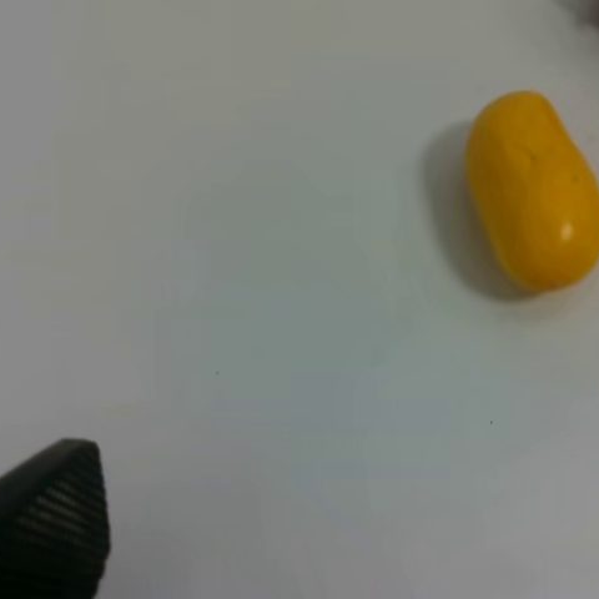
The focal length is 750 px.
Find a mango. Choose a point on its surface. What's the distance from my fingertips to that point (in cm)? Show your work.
Where the fingertips would meet: pixel (398, 488), depth ≈ 12.4 cm
Mango: pixel (535, 190), depth ≈ 35.9 cm
Ahead = object depth − fingertip depth = 35.9 − 12.4 = 23.5 cm
Right of the fingertips ≈ 7.2 cm
Down from the fingertips ≈ -8.4 cm
Total distance = √(ahead² + right² + down²) = √(23.5² + 7.2² + (-8.4)²) = 26.0 cm
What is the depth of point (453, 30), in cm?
48.8
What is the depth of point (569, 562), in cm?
33.1
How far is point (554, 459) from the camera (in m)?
0.35
